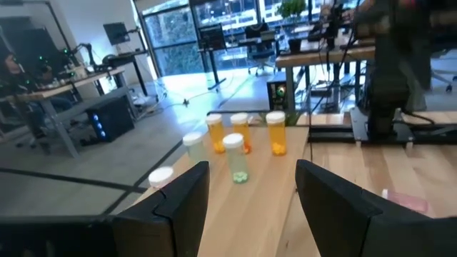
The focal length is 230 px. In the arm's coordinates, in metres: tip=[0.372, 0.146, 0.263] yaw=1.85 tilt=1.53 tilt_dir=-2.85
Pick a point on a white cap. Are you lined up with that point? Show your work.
White cap: pixel (232, 141)
Going straight down, the gripper lands: below the image
Gap right in the image ≈ -0.020 m
Gap up in the image ≈ 0.160 m
Image right, in the arm's axes = (cos(yaw), sin(yaw)) = (cos(1.85), sin(1.85)) = (-0.276, 0.961)
Image up, in the arm's axes = (-sin(yaw), cos(yaw)) = (-0.961, -0.276)
Move = gap right × image right + gap up × image up = -0.020 × (-0.276, 0.961) + 0.160 × (-0.961, -0.276) = (-0.148, -0.063) m
Goal = tip + move = (0.372, 0.146) + (-0.148, -0.063) = (0.224, 0.083) m
Distance to move = √((-0.148)² + (-0.063)²) = 0.161 m
Lined up (within 0.02 m)? 0.161 ≥ 0.02, so no
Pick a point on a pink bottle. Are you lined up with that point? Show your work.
Pink bottle: pixel (419, 204)
Going straight down, the gripper lands: below the image
Gap right in the image ≈ 0.268 m
Gap up in the image ≈ 0.222 m
Image right, in the arm's axes = (cos(yaw), sin(yaw)) = (cos(1.85), sin(1.85)) = (-0.276, 0.961)
Image up, in the arm's axes = (-sin(yaw), cos(yaw)) = (-0.961, -0.276)
Move = gap right × image right + gap up × image up = 0.268 × (-0.276, 0.961) + 0.222 × (-0.961, -0.276) = (-0.287, 0.196) m
Goal = tip + move = (0.372, 0.146) + (-0.287, 0.196) = (0.085, 0.342) m
Distance to move = √((-0.287)² + 0.196²) = 0.348 m
Lined up (within 0.02 m)? 0.348 ≥ 0.02, so no
